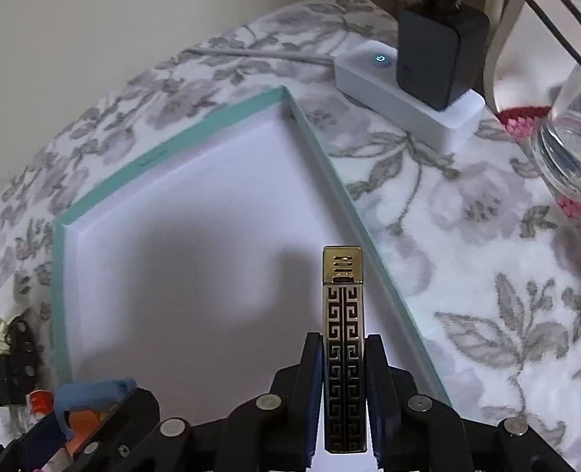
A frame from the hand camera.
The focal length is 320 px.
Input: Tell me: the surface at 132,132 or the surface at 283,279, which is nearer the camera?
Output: the surface at 283,279
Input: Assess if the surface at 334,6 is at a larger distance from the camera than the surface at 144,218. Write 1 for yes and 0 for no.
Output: 1
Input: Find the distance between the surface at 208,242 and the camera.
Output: 20.4 cm
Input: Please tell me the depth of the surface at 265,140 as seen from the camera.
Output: 23.0 cm
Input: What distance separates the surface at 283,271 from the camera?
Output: 18.2 cm
